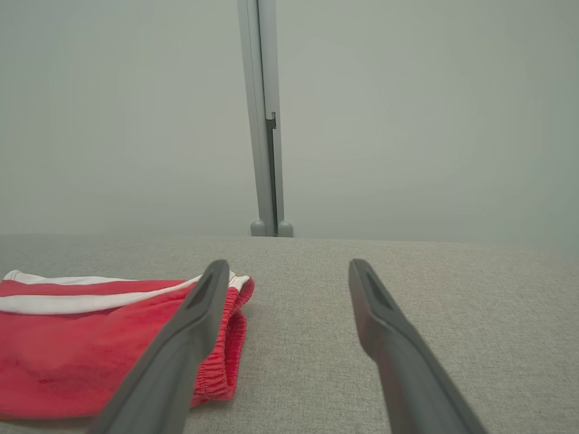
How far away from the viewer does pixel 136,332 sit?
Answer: around 201 mm
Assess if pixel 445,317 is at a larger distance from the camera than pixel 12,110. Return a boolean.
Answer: false
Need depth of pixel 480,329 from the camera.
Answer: around 261 mm
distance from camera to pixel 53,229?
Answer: around 864 mm
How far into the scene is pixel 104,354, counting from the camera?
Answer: around 187 mm
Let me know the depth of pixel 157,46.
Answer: around 638 mm
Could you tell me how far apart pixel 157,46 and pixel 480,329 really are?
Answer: around 745 mm
